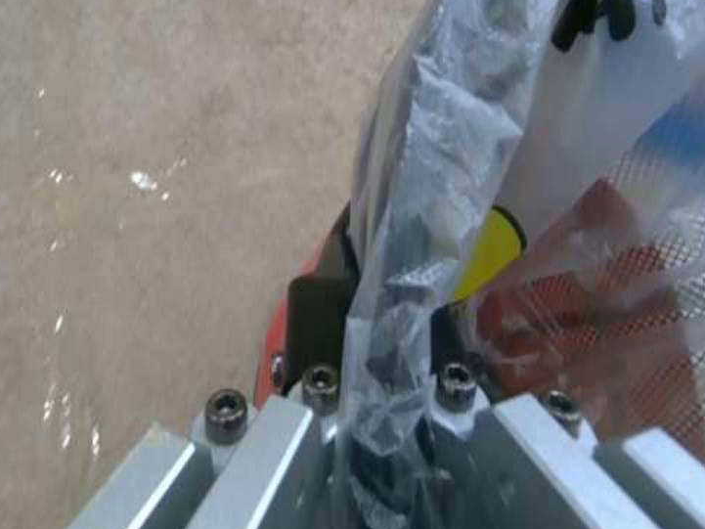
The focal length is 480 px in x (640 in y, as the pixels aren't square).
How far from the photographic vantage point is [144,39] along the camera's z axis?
0.45 metres

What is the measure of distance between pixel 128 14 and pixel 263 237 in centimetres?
22.2

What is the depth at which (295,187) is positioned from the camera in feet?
1.43

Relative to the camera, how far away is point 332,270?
5.05 inches

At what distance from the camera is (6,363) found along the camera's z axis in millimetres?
342

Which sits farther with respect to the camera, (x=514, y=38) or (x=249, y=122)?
(x=249, y=122)

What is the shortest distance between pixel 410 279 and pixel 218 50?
1.361ft

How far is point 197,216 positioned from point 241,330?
0.09 metres

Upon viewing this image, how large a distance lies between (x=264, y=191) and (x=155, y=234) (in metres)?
0.10

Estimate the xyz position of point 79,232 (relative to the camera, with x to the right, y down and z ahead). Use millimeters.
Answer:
(-230, -21, 384)

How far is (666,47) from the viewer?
0.395 ft

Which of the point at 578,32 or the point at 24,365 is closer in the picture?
the point at 578,32

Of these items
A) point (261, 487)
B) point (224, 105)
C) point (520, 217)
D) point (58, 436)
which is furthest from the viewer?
point (224, 105)

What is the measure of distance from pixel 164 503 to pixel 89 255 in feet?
1.19

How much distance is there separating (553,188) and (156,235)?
336mm

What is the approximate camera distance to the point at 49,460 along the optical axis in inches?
12.97

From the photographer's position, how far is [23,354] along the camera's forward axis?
0.35 metres

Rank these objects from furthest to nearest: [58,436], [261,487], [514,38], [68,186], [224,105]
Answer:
1. [224,105]
2. [68,186]
3. [58,436]
4. [514,38]
5. [261,487]

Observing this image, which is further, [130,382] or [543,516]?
[130,382]

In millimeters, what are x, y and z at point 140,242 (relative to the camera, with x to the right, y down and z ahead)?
(-180, -14, 391)

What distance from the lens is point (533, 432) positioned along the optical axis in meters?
0.08

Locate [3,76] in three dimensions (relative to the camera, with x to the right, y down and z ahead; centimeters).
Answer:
(-32.2, -13.0, 41.2)

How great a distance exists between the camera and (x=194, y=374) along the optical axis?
1.206ft
